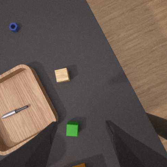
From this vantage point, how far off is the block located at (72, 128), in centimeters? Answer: about 24.4 cm
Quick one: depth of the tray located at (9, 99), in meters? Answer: about 0.268 m
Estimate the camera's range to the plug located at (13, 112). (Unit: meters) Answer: about 0.255 m
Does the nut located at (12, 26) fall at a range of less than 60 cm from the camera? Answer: yes
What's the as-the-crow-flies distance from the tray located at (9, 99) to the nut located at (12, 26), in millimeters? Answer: about 185 mm
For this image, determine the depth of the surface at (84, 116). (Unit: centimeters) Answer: about 27.0 cm
